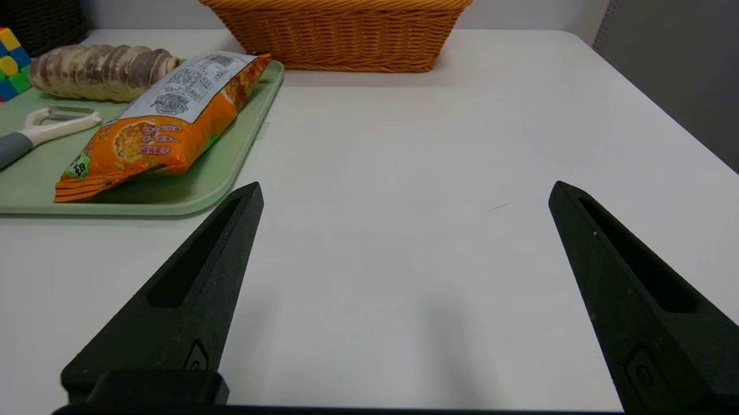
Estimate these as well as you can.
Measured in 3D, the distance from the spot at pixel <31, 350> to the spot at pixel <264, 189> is 0.16 m.
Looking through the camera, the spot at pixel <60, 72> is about 0.37 m away.
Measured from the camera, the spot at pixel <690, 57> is 0.57 m away.
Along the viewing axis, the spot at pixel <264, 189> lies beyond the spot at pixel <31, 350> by 0.10 m.
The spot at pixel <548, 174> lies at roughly 0.30 m from the camera.
